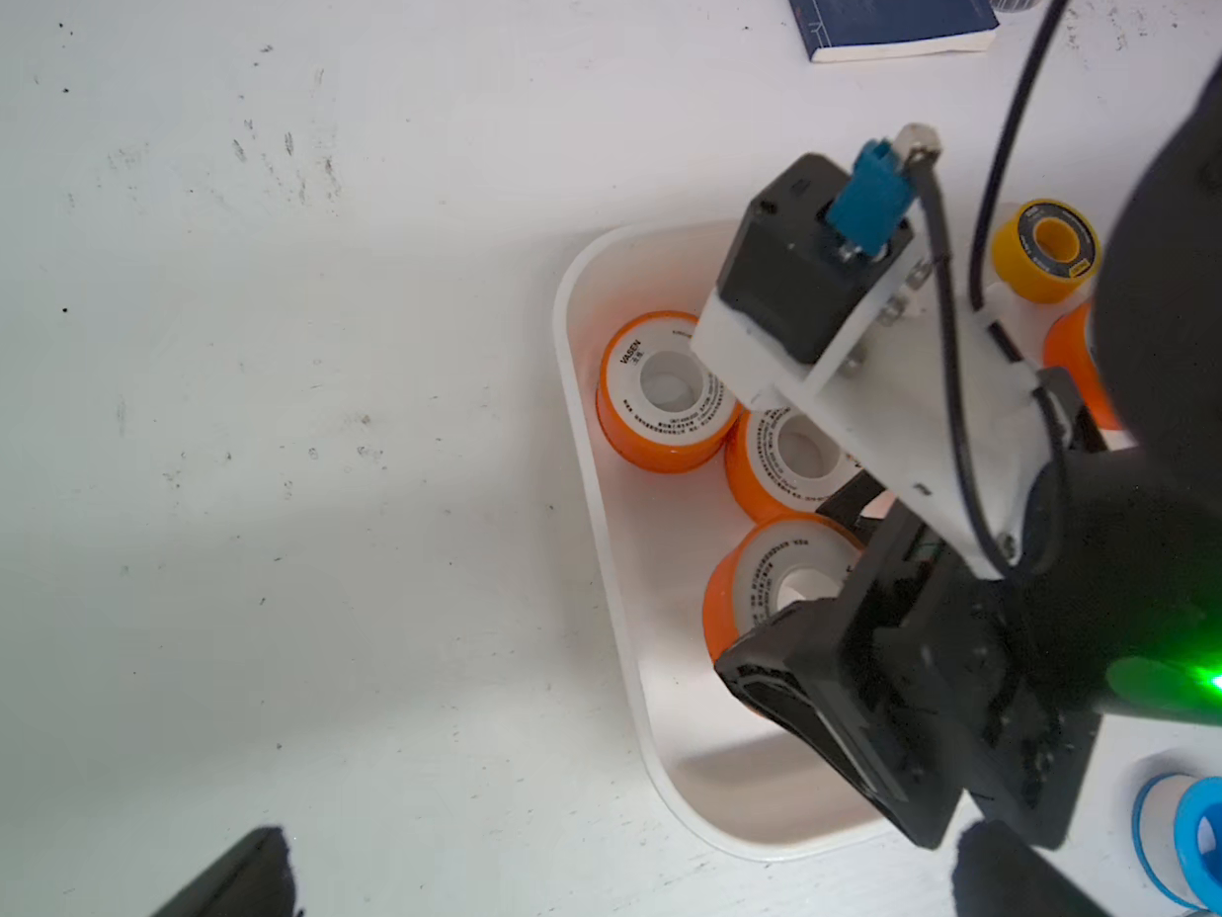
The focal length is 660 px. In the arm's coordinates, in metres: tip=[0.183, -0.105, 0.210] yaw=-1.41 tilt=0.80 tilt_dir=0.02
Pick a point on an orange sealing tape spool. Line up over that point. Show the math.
Orange sealing tape spool: at (666, 404)
Where the gripper would land: (583, 770)
Gap right in the picture ~ 0.035 m
Gap up in the picture ~ 0.155 m
Picture right, in the arm's axes = (cos(yaw), sin(yaw)) = (cos(-1.41), sin(-1.41)) = (0.160, -0.987)
Picture up, in the arm's axes = (-sin(yaw), cos(yaw)) = (0.987, 0.160)
Move = gap right * picture right + gap up * picture up = 0.035 * (0.160, -0.987) + 0.155 * (0.987, 0.160) = (0.159, -0.010) m
New position = tip + move = (0.183, -0.105) + (0.159, -0.010) = (0.342, -0.115) m
Distance to move = sqrt(0.159**2 + (-0.010)**2) = 0.159 m
Lined up before the move (within 0.02 m)? 0.159 >= 0.02, so no
